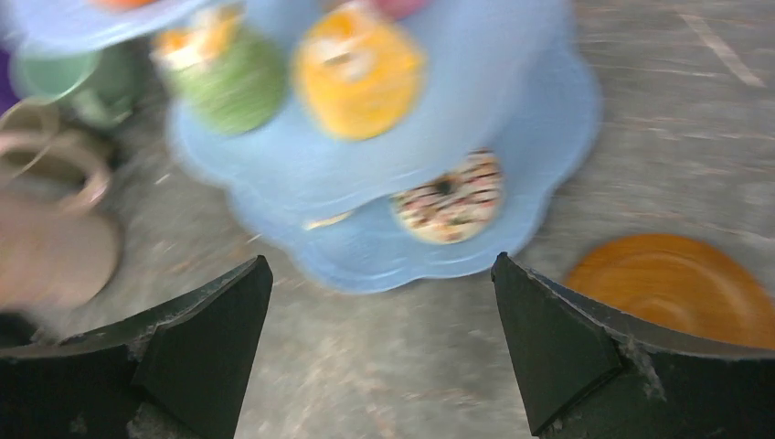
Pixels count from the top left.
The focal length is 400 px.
<question>After a vertical flip (top swapped with bottom), which half of the image would the tan mug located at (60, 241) be in, left or right?
Options: right | left</question>
<answer>left</answer>
<question>A point one quarter of the way from the tan mug toward the sprinkled donut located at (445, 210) lies on which side of the tan mug, left or right?
Options: left | right</question>
<answer>right</answer>
